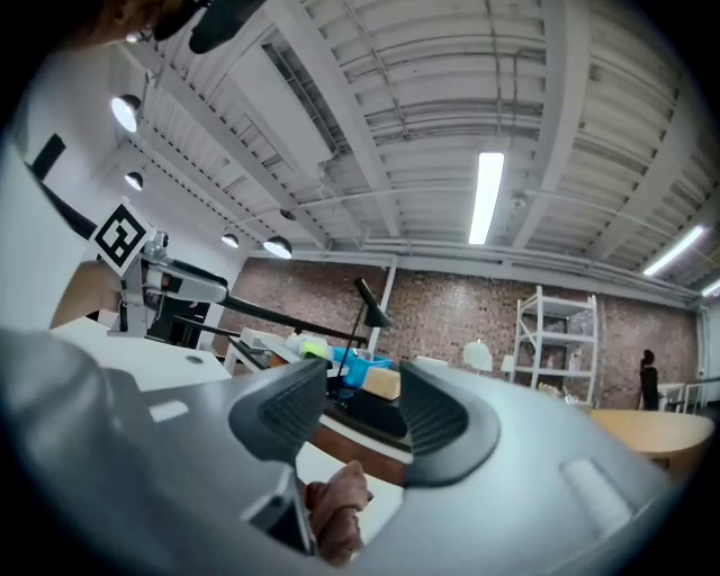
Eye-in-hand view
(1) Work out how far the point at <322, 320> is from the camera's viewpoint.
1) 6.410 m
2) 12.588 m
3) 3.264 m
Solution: 3
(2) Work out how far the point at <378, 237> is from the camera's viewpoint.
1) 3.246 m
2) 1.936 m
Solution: 1
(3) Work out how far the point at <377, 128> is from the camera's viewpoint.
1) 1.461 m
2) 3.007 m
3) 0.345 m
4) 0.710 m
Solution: 1
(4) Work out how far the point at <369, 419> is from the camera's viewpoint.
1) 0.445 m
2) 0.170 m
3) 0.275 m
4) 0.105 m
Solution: 1
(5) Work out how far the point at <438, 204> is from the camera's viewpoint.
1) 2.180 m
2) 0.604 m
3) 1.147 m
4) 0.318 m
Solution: 1
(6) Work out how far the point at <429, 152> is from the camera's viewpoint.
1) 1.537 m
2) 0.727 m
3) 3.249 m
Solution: 1
